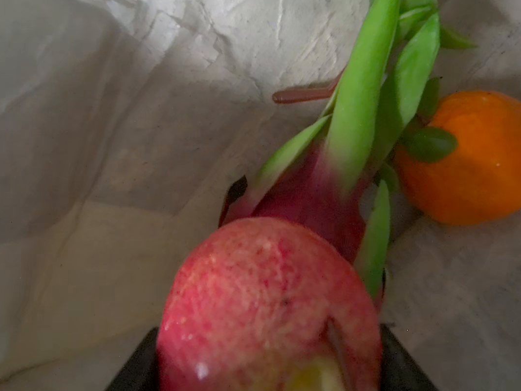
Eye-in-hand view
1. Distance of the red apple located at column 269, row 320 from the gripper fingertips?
Around 1.2 in to the red apple located at column 269, row 320.
